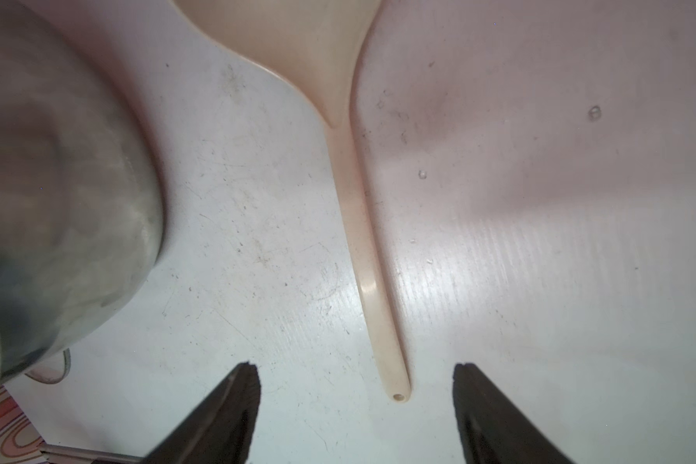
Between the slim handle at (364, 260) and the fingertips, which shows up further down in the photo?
the fingertips
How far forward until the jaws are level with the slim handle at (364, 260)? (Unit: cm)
approximately 8.1 cm
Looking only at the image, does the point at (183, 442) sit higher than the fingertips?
no
